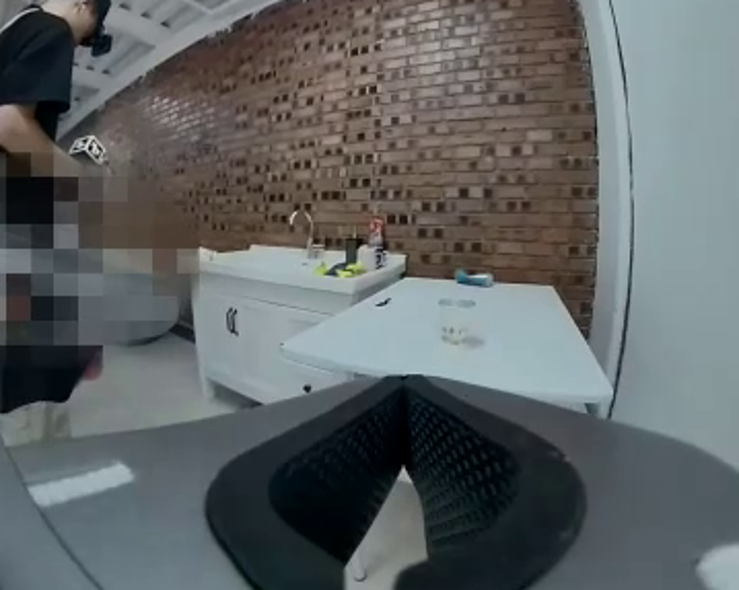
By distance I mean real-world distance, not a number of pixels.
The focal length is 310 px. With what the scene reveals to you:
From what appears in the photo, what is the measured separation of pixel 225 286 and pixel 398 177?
953 mm

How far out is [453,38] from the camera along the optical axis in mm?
1088

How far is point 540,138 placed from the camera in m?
1.05

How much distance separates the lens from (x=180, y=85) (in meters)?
2.10

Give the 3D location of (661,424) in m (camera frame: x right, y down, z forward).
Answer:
(0.605, 0.316, 0.500)

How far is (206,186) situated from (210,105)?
2.016ft

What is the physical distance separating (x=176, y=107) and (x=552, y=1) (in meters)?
2.87

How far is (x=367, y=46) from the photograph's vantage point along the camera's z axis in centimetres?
128.9

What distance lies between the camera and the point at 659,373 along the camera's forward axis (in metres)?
0.53

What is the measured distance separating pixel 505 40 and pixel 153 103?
314.8 centimetres

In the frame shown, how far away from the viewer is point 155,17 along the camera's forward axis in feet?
6.74

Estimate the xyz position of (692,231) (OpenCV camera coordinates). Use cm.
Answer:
(60.3, -8.6, 39.8)

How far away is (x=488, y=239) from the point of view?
1250 millimetres

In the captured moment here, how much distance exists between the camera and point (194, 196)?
85.16 inches

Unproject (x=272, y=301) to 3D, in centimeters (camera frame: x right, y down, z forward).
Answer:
(-39.0, 3.1, 125.5)

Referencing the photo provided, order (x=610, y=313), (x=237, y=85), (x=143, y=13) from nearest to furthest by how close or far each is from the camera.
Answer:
(x=610, y=313) < (x=237, y=85) < (x=143, y=13)

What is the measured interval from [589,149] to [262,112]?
1839 mm

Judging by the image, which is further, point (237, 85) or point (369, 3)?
point (237, 85)

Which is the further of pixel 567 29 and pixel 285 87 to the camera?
pixel 285 87

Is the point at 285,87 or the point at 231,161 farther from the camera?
the point at 231,161

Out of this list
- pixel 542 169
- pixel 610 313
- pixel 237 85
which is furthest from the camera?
pixel 237 85

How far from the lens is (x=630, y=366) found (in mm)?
696

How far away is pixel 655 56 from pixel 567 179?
0.67 meters
